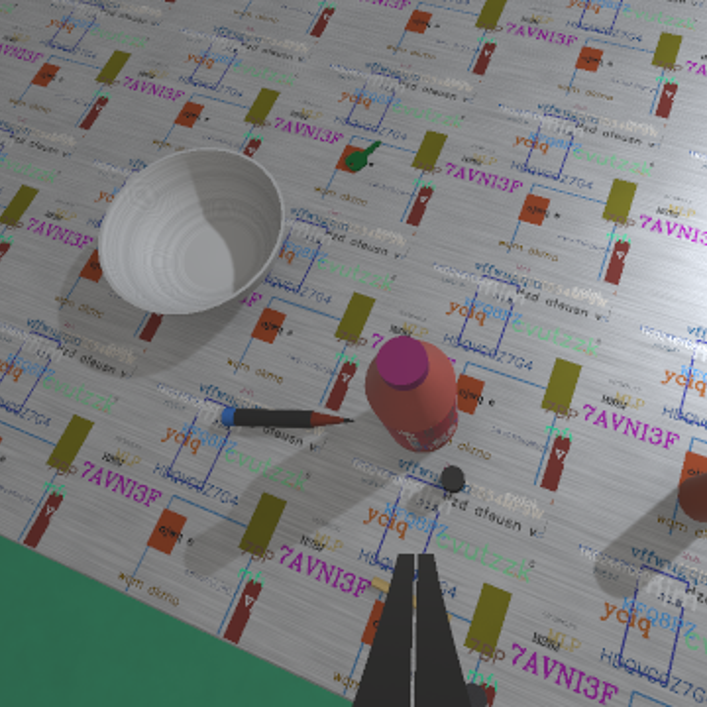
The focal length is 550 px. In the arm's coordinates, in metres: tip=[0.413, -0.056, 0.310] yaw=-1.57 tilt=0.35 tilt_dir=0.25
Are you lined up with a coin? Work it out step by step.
Coin: pixel (476, 696)
Where the gripper would land: (451, 553)
Offset right in the picture ≈ 0.019 m
Offset up in the picture ≈ -0.095 m
Picture right, in the arm's axes = (cos(yaw), sin(yaw)) = (cos(-1.57), sin(-1.57)) = (0.001, -1.000)
Picture up, in the arm's axes = (-sin(yaw), cos(yaw)) = (1.000, 0.001)
Move = offset right · picture right + offset up · picture up = 0.019 · (0.001, -1.000) + (-0.095) · (1.000, 0.001) = (-0.095, -0.019) m
Goal = tip + move = (0.413, -0.056) + (-0.095, -0.019) = (0.318, -0.075) m
Distance to move = √((-0.095)² + (-0.019)²) = 0.097 m
Lined up (within 0.02 m)? 0.097 ≥ 0.02, so no
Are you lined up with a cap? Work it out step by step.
Cap: pixel (452, 480)
Where the gripper would land: (451, 553)
Offset right in the picture ≈ 0.001 m
Offset up in the picture ≈ 0.053 m
Picture right, in the arm's axes = (cos(yaw), sin(yaw)) = (cos(-1.57), sin(-1.57)) = (0.001, -1.000)
Picture up, in the arm's axes = (-sin(yaw), cos(yaw)) = (1.000, 0.001)
Move = offset right · picture right + offset up · picture up = 0.001 · (0.001, -1.000) + 0.053 · (1.000, 0.001) = (0.053, -0.001) m
Goal = tip + move = (0.413, -0.056) + (0.053, -0.001) = (0.466, -0.057) m
Distance to move = √(0.053² + (-0.001)²) = 0.053 m
Lined up (within 0.02 m)? 0.053 ≥ 0.02, so no
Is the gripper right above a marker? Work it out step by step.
Marker: pixel (277, 419)
Where the gripper would land: (451, 553)
Offset right in the picture ≈ -0.145 m
Offset up in the picture ≈ 0.101 m
Picture right, in the arm's axes = (cos(yaw), sin(yaw)) = (cos(-1.57), sin(-1.57)) = (0.001, -1.000)
Picture up, in the arm's axes = (-sin(yaw), cos(yaw)) = (1.000, 0.001)
Move = offset right · picture right + offset up · picture up = -0.145 · (0.001, -1.000) + 0.101 · (1.000, 0.001) = (0.101, 0.145) m
Goal = tip + move = (0.413, -0.056) + (0.101, 0.145) = (0.514, 0.089) m
Distance to move = √(0.101² + 0.145²) = 0.177 m
Lined up (within 0.02 m)? 0.177 ≥ 0.02, so no
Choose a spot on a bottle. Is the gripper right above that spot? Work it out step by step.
Bottle: pixel (413, 393)
Where the gripper would land: (451, 553)
Offset right in the picture ≈ -0.020 m
Offset up in the picture ≈ 0.093 m
Picture right, in the arm's axes = (cos(yaw), sin(yaw)) = (cos(-1.57), sin(-1.57)) = (0.001, -1.000)
Picture up, in the arm's axes = (-sin(yaw), cos(yaw)) = (1.000, 0.001)
Move = offset right · picture right + offset up · picture up = -0.020 · (0.001, -1.000) + 0.093 · (1.000, 0.001) = (0.093, 0.020) m
Goal = tip + move = (0.413, -0.056) + (0.093, 0.020) = (0.506, -0.036) m
Distance to move = √(0.093² + 0.020²) = 0.095 m
Lined up (within 0.02 m)? 0.095 ≥ 0.02, so no
